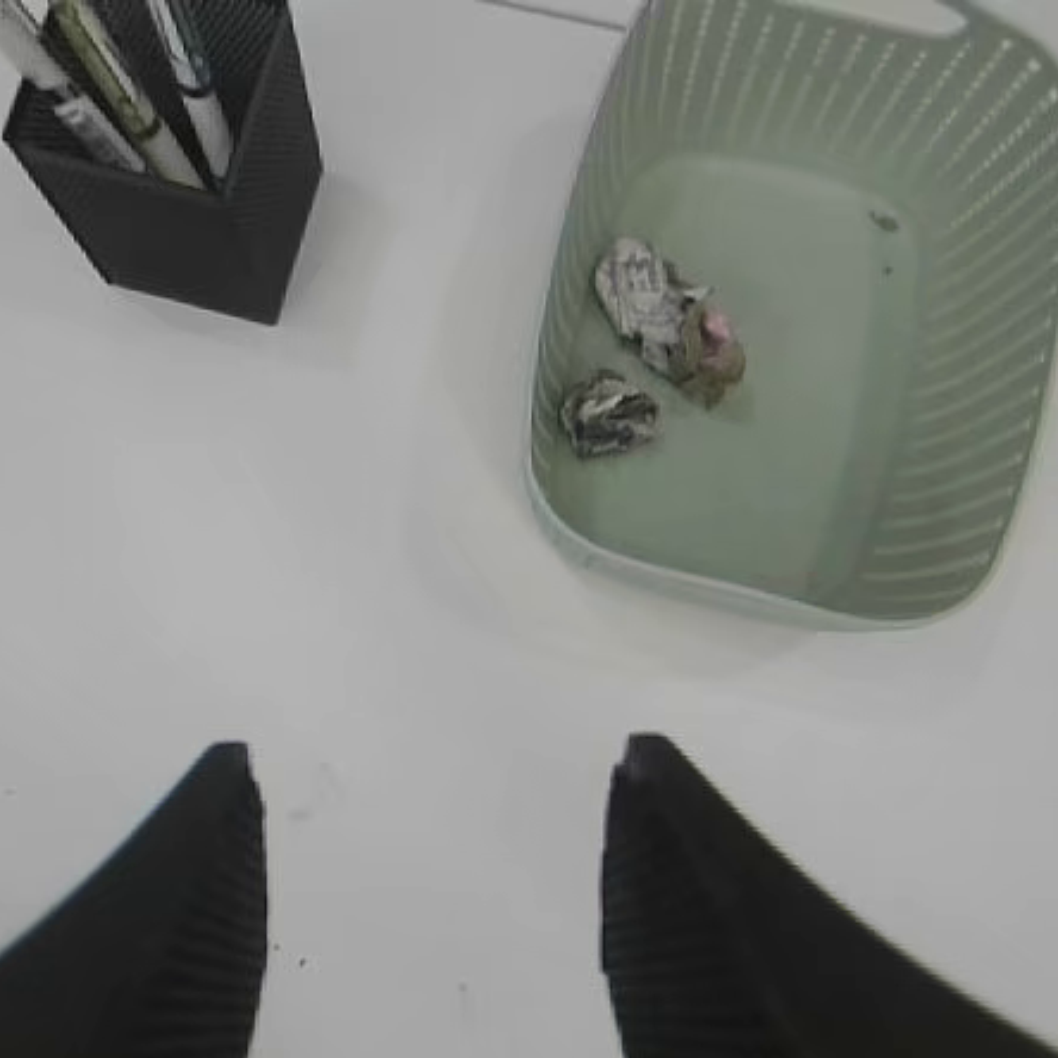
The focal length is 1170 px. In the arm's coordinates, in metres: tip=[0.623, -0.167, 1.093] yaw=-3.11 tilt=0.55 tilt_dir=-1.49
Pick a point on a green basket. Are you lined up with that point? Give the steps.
Green basket: pixel (1009, 265)
Going straight down, the gripper lands at: (438, 700)
Offset right in the image ~ 0.198 m
Offset up in the image ~ 0.149 m
Image right, in the arm's axes = (cos(yaw), sin(yaw)) = (cos(-3.11), sin(-3.11)) = (-1.000, -0.032)
Image up, in the arm's axes = (-sin(yaw), cos(yaw)) = (0.032, -1.000)
Move = offset right * image right + offset up * image up = 0.198 * (-1.000, -0.032) + 0.149 * (0.032, -1.000) = (-0.193, -0.155) m
Goal = tip + move = (0.623, -0.167) + (-0.193, -0.155) = (0.430, -0.322) m
Length of the move = sqrt((-0.193)**2 + (-0.155)**2) = 0.248 m
Lined up (within 0.02 m)? 0.248 >= 0.02, so no
